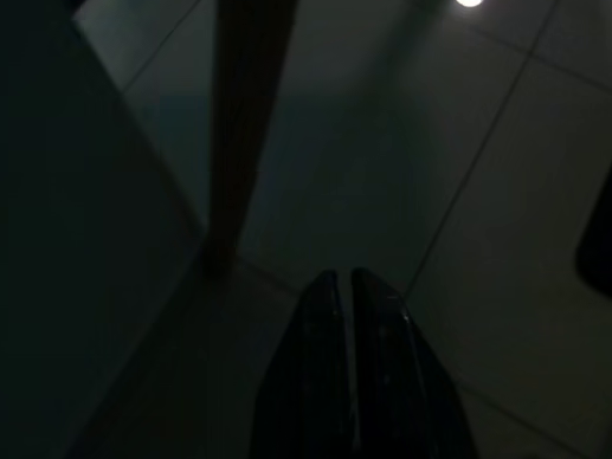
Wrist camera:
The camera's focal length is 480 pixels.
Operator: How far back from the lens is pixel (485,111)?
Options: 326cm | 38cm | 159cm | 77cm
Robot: 77cm
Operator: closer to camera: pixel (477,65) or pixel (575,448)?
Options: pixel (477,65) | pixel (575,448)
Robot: pixel (575,448)
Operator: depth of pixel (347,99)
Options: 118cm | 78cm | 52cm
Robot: 78cm
